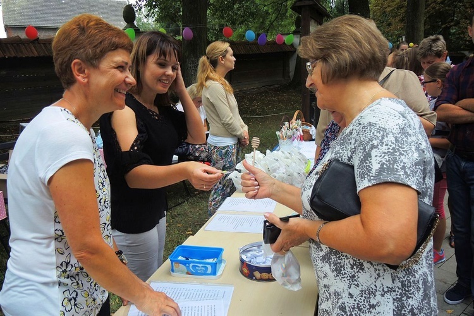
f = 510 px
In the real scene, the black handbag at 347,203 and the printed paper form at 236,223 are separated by 0.90 m, point to point.
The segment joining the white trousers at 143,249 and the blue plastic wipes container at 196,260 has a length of 0.29 m.
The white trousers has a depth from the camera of 1.87 m.
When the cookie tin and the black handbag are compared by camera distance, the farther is the cookie tin.
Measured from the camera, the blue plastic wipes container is 1.67 m away.
